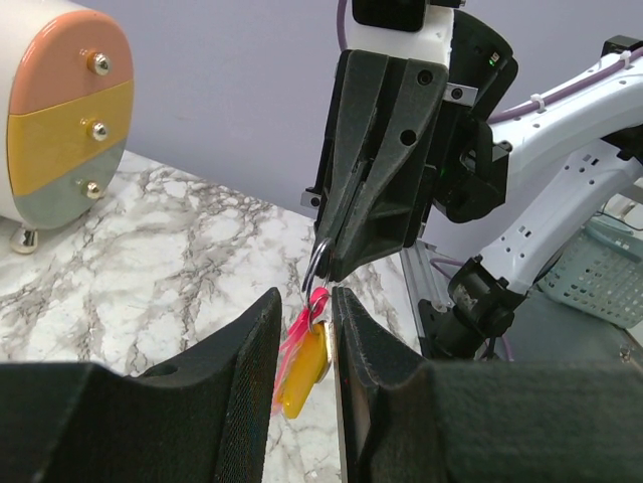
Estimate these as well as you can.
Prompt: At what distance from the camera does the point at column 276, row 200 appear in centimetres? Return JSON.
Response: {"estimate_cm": 80.2}

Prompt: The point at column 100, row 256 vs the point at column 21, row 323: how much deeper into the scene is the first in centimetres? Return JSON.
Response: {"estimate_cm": 10.9}

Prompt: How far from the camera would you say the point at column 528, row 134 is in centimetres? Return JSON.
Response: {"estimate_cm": 34.4}

